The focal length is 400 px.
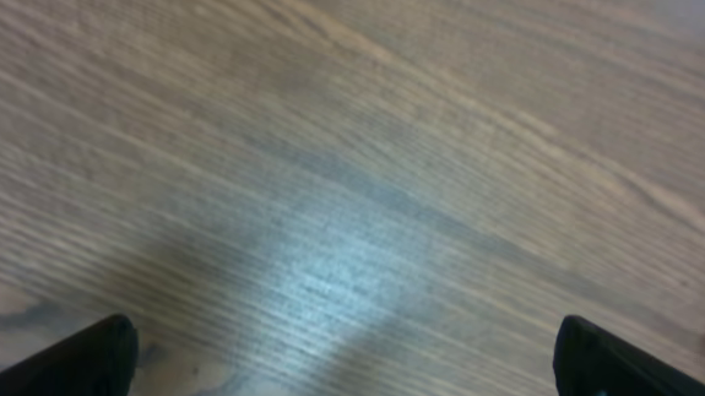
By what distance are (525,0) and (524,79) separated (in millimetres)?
56

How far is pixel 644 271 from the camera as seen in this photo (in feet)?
0.69

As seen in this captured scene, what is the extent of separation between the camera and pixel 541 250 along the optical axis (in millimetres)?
194

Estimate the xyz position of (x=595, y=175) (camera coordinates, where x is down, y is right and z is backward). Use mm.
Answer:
(-12, 131, -218)

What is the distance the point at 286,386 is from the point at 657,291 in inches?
7.67

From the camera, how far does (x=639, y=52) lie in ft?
0.85

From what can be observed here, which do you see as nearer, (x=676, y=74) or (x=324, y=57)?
(x=324, y=57)

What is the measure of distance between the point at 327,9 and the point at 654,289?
0.722 feet

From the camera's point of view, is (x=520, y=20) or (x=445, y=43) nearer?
(x=445, y=43)

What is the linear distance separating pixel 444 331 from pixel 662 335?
122 millimetres

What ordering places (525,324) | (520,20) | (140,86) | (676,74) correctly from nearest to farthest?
1. (140,86)
2. (525,324)
3. (520,20)
4. (676,74)

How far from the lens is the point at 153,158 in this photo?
0.15 m

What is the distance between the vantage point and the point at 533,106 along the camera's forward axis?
0.22m

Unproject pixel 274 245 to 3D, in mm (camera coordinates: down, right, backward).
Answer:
(19, -31, -157)

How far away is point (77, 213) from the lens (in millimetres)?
139

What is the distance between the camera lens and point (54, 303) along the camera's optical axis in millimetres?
130

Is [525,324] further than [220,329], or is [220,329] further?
[525,324]

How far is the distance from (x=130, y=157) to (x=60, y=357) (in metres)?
0.09

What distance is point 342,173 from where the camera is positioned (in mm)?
174

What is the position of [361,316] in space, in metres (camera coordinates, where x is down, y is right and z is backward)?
(0.048, 0.003, -0.160)

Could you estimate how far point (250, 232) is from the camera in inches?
6.13

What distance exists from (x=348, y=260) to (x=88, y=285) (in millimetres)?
95

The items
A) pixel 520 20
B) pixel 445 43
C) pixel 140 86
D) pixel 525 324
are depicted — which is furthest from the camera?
pixel 520 20
